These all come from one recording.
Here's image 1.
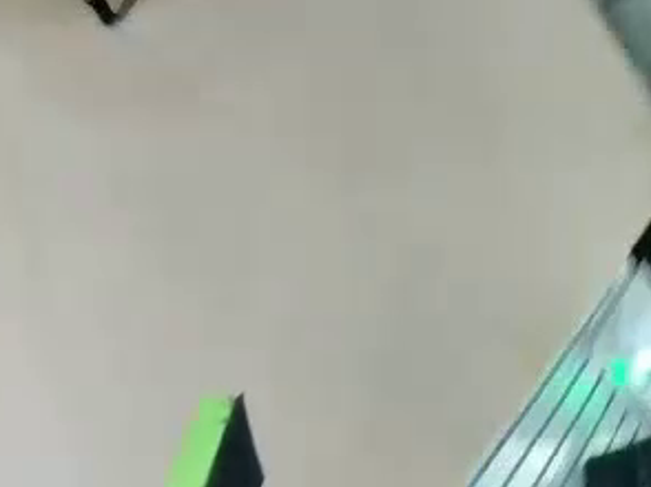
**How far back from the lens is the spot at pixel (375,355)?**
around 513 mm

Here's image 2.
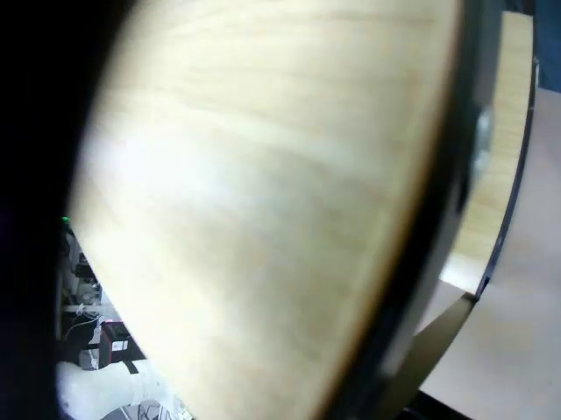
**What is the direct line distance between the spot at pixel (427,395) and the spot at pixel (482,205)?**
around 221 mm

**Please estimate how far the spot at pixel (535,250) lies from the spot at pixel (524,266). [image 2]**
around 19 mm

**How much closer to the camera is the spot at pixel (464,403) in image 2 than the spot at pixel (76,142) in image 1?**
174 mm

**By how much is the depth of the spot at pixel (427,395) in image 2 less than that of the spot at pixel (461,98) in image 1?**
438 mm

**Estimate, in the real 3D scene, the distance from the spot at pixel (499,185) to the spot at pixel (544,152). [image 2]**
around 61 mm

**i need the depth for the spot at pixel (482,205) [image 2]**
around 264 mm

